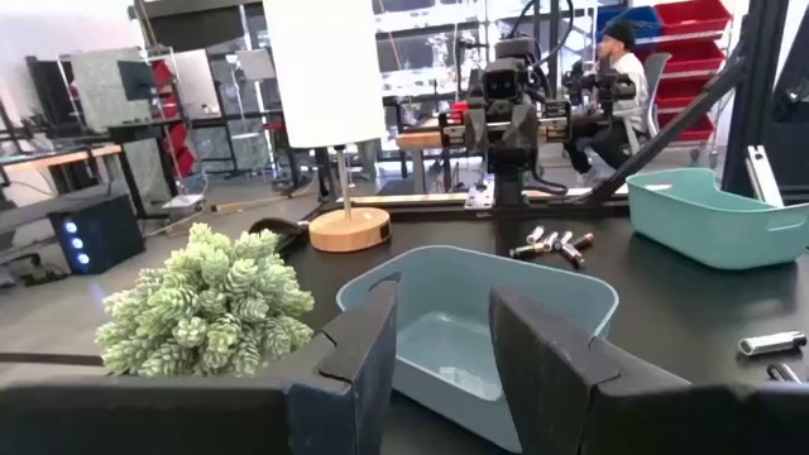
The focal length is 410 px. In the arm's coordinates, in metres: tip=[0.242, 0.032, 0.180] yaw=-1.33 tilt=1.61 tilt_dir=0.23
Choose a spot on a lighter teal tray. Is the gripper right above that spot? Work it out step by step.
Lighter teal tray: pixel (737, 234)
Where the gripper would land: below the picture
Error right in the picture ~ 0.309 m
Error up in the picture ~ 0.291 m
Picture right, in the arm's axes = (cos(yaw), sin(yaw)) = (cos(-1.33), sin(-1.33)) = (0.238, -0.971)
Picture up, in the arm's axes = (-sin(yaw), cos(yaw)) = (0.971, 0.238)
Move = error right * picture right + error up * picture up = 0.309 * (0.238, -0.971) + 0.291 * (0.971, 0.238) = (0.356, -0.231) m
Target = tip + move = (0.242, 0.032) + (0.356, -0.231) = (0.598, -0.199) m
Distance to move = sqrt(0.356**2 + (-0.231)**2) = 0.424 m
Lined up (within 0.02 m)? 0.424 >= 0.02, so no
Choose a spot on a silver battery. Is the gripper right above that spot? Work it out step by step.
Silver battery: pixel (788, 340)
Where the gripper would land: below the picture
Error right in the picture ~ 0.264 m
Error up in the picture ~ 0.173 m
Picture right, in the arm's axes = (cos(yaw), sin(yaw)) = (cos(-1.33), sin(-1.33)) = (0.238, -0.971)
Picture up, in the arm's axes = (-sin(yaw), cos(yaw)) = (0.971, 0.238)
Move = error right * picture right + error up * picture up = 0.264 * (0.238, -0.971) + 0.173 * (0.971, 0.238) = (0.231, -0.215) m
Target = tip + move = (0.242, 0.032) + (0.231, -0.215) = (0.473, -0.183) m
Distance to move = sqrt(0.231**2 + (-0.215)**2) = 0.316 m
Lined up (within 0.02 m)? 0.316 >= 0.02, so no
